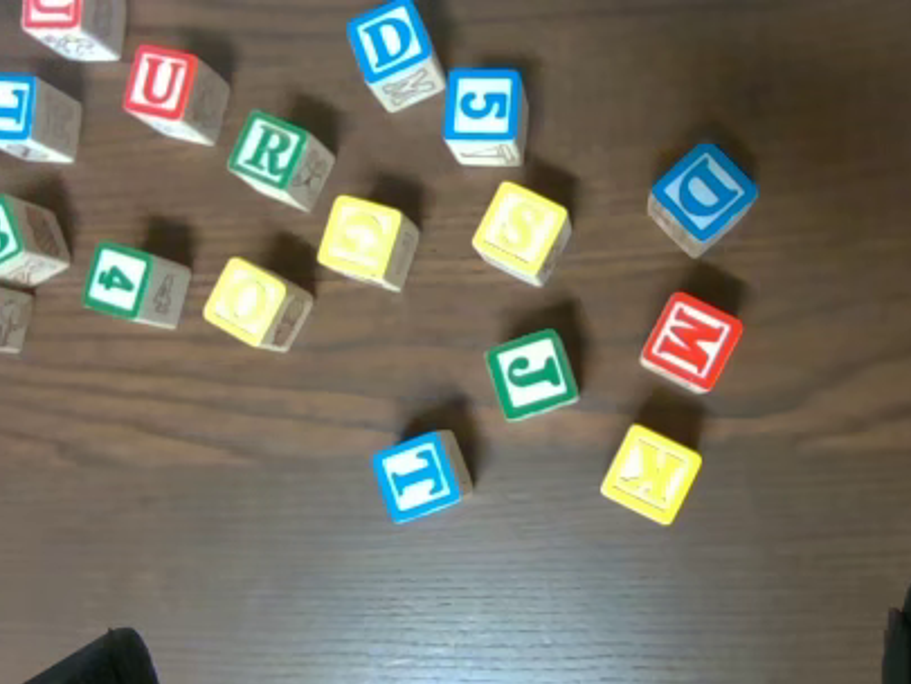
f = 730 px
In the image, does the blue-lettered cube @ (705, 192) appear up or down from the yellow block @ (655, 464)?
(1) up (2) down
(1)

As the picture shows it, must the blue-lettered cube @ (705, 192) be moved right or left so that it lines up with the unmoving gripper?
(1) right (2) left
(2)

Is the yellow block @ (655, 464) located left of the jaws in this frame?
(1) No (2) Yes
(1)

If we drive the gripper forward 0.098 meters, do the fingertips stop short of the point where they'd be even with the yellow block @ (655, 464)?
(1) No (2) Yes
(2)

